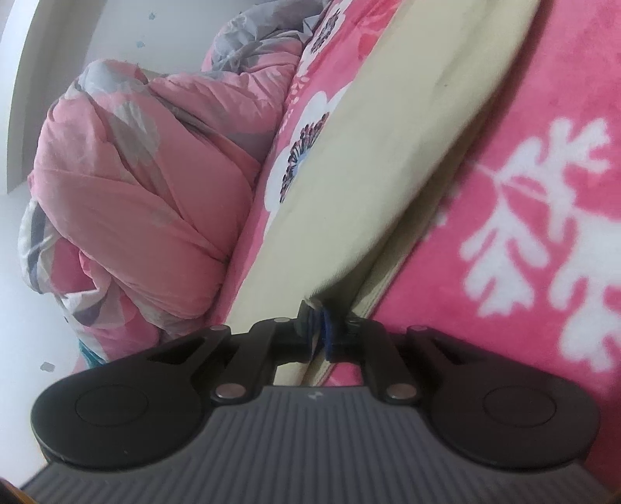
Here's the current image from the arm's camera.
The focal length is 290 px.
pixel (x=503, y=180) depth value = 0.09 metres.
line length pixel (x=521, y=129) to pixel (x=134, y=132) = 0.49 metres.
distance camera to pixel (x=381, y=78) = 0.20 metres.
pixel (x=134, y=132) depth = 0.38 metres.
camera range to pixel (x=137, y=268) = 0.42 metres.
viewer distance to pixel (x=230, y=299) = 0.50 metres.
